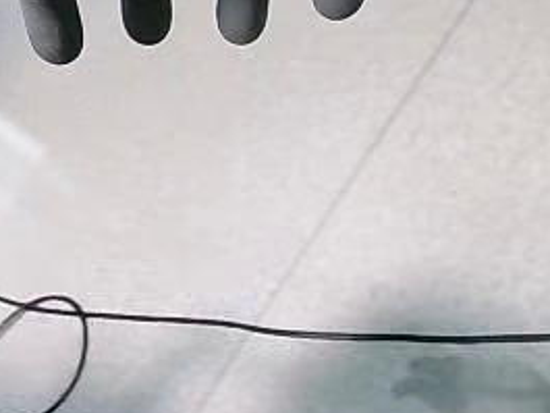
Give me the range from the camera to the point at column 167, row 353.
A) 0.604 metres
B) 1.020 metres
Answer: A
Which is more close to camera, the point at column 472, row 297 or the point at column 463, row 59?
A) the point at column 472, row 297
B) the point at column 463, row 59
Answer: A
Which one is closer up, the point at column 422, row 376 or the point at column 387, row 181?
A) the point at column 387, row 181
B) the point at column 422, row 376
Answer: B
